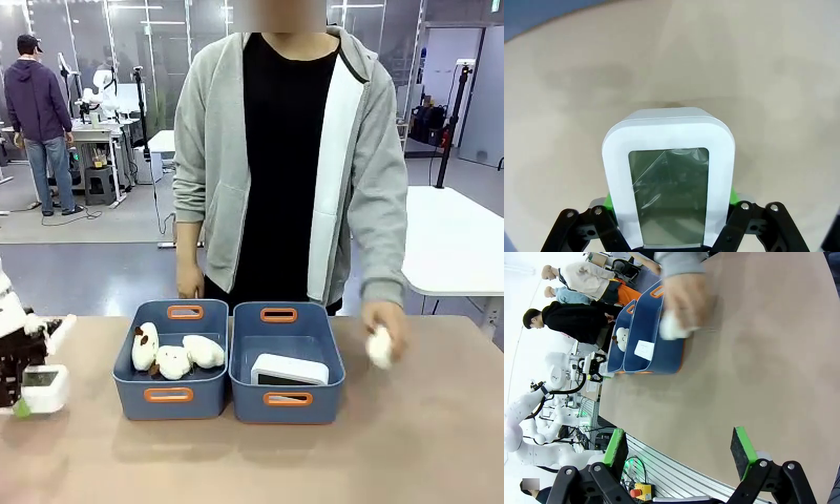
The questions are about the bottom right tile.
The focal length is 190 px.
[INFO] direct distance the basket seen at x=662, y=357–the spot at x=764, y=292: 29.0 cm
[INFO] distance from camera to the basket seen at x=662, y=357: 48.0 cm
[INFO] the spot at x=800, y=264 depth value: 25.9 cm
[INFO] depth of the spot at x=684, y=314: 36.1 cm
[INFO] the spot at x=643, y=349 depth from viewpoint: 54.8 cm
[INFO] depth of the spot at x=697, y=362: 47.1 cm
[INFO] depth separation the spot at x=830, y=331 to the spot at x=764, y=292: 11.5 cm
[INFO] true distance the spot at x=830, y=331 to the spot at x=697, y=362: 31.7 cm
